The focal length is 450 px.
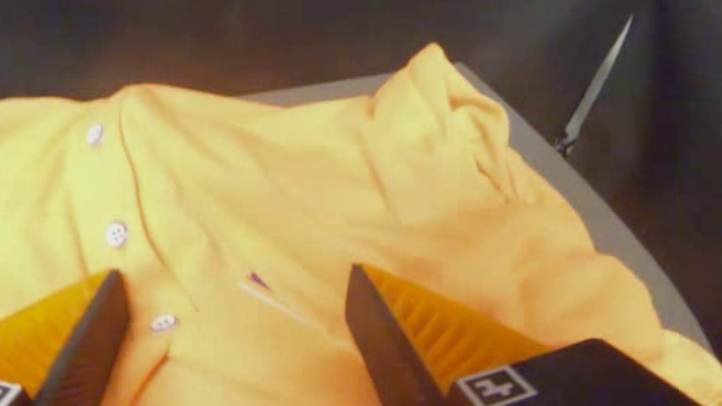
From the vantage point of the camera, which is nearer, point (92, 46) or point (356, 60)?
point (92, 46)

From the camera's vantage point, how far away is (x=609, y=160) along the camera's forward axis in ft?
3.30

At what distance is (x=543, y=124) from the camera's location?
0.89m

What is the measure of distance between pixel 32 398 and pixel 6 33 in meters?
0.46

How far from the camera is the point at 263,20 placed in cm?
44.3

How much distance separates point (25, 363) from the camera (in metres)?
0.08

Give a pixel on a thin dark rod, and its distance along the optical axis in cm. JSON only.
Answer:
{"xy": [595, 89], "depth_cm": 89.5}

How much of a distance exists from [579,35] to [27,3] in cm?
81.5

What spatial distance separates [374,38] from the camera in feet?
1.71

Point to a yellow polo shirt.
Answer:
(236,215)

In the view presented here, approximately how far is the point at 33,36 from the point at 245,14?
0.771ft

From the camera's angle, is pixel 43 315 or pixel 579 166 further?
pixel 579 166

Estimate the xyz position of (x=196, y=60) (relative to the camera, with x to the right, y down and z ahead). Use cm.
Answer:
(-18.1, -18.0, 45.6)

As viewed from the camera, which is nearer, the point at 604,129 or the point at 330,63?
the point at 330,63

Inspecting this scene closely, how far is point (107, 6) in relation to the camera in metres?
0.35

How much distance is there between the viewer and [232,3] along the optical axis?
41.1 centimetres

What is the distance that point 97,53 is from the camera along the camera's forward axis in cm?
39.7

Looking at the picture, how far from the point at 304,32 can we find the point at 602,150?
2.796ft

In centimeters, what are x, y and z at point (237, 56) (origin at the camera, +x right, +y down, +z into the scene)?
(-13.7, -18.9, 47.2)
